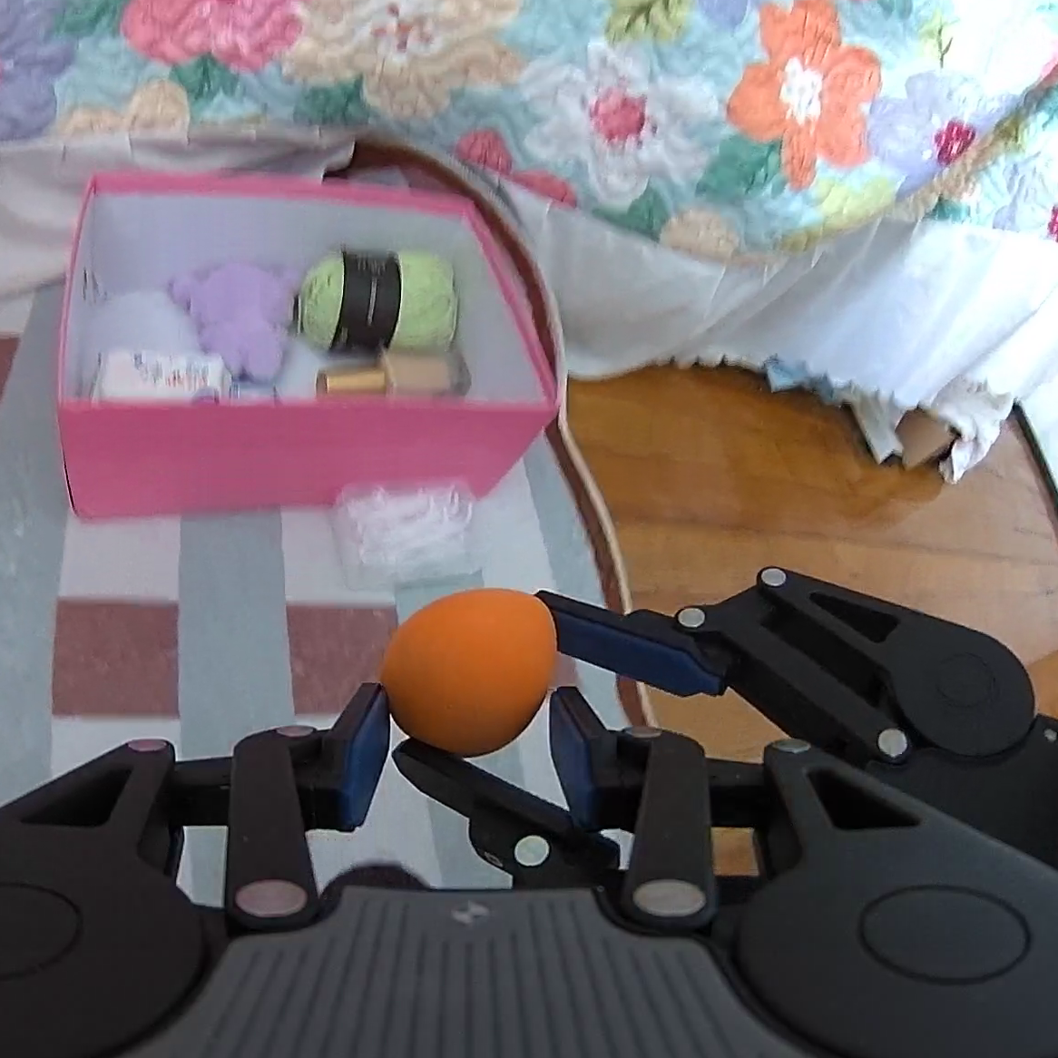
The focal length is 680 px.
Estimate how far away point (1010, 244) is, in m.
0.45
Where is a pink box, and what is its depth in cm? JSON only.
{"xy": [133, 457], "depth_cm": 32.0}
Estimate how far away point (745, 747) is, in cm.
46.9
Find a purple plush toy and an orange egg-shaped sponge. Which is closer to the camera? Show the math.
Purple plush toy: pixel (240, 306), depth ≈ 43.4 cm
Orange egg-shaped sponge: pixel (466, 671), depth ≈ 14.9 cm
Compare the depths: 14.9 < 43.4
Closer: orange egg-shaped sponge
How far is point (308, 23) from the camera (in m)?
0.34
